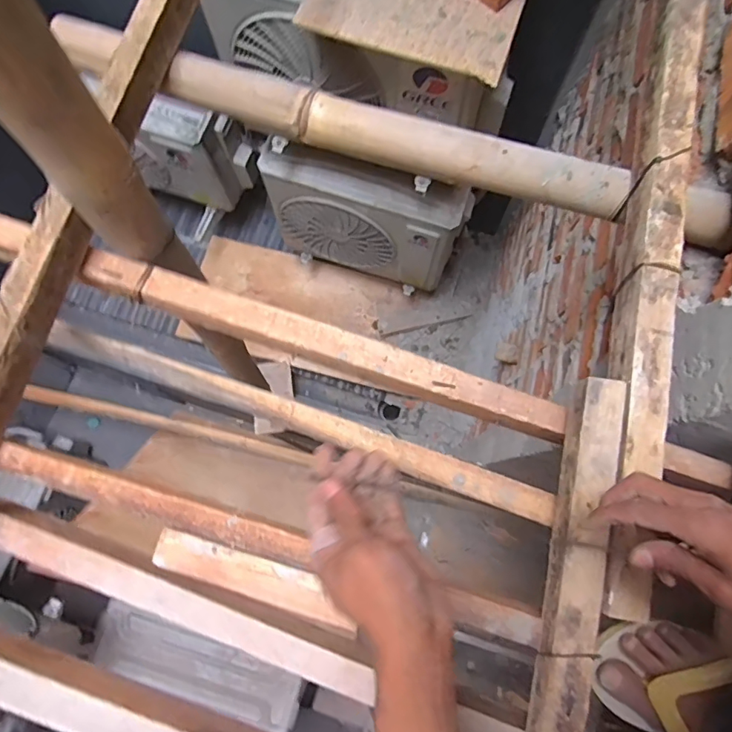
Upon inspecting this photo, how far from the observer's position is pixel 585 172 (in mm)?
571

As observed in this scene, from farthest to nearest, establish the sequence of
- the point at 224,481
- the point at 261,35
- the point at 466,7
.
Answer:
1. the point at 224,481
2. the point at 261,35
3. the point at 466,7

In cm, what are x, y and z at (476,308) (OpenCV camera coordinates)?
(47.5, -24.8, 208.8)

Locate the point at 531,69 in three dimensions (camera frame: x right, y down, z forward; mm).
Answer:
(461, -825, 1362)

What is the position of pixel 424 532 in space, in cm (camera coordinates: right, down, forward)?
(29.1, 82.2, 240.0)

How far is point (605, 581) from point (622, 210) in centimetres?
41.8

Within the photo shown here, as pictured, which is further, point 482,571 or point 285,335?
point 482,571

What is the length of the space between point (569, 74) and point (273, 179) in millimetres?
922

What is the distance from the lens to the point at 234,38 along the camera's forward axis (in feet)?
3.72

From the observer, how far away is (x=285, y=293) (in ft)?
7.13

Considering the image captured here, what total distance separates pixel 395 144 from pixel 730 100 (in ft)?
1.33

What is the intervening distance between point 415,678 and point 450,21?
1089 mm

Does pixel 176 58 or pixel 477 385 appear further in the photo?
pixel 176 58

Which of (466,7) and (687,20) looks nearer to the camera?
(687,20)

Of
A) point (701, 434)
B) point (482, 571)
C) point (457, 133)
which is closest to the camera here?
point (701, 434)

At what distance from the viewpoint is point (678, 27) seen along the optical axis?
0.55m

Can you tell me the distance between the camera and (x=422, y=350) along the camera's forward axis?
2.10 m

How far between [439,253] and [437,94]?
65.7cm

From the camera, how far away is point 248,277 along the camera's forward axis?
2.31 metres

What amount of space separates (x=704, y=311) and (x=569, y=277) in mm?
511

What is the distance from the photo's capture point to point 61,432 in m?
2.43

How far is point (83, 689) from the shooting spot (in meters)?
0.48

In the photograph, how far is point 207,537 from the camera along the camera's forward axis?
0.51m
